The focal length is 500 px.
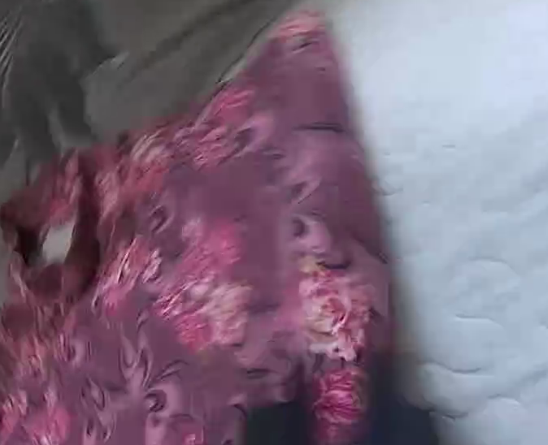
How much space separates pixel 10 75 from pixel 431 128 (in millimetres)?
284

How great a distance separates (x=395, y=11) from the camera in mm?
182

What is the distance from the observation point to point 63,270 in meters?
0.31

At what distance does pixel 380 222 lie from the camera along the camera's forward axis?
0.493 ft

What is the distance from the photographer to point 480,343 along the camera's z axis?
0.367ft

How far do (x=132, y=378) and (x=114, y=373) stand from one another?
0.02 m

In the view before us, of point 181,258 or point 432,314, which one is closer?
point 432,314

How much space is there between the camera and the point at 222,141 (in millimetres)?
216

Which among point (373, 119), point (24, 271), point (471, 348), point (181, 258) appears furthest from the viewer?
point (24, 271)

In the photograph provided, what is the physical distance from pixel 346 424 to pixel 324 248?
0.172 ft

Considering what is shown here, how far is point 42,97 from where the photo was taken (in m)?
0.30

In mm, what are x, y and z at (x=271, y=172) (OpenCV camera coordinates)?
(-1, -19, 186)

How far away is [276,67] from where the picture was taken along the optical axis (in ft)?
0.67

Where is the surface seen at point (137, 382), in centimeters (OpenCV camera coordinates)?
(-6.5, 7.3, 21.7)

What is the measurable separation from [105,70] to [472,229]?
0.792ft

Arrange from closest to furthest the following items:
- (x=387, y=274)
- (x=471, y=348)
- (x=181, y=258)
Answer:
(x=471, y=348) < (x=387, y=274) < (x=181, y=258)

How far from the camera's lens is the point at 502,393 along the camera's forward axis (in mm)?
103

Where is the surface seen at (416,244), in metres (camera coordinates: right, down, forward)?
(0.040, 0.006, 0.137)

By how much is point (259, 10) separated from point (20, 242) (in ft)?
0.77

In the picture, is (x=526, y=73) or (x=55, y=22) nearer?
(x=526, y=73)

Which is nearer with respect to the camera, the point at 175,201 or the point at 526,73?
the point at 526,73

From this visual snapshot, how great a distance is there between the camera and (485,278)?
0.12 meters

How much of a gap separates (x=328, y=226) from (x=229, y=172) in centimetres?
7.2
